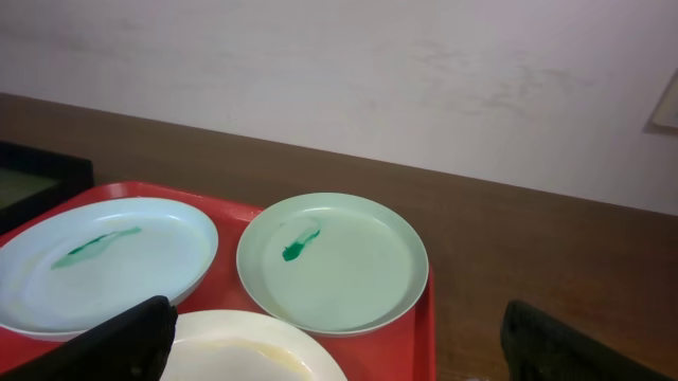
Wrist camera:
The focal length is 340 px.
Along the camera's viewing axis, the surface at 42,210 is 0.36 metres out.
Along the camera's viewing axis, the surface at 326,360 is 0.24 metres out.
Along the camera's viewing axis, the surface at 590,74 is 0.50 metres out.
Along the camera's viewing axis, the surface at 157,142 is 0.60 metres out.
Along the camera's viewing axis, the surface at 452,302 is 0.34 metres out.
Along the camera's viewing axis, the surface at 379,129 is 0.61 metres out.
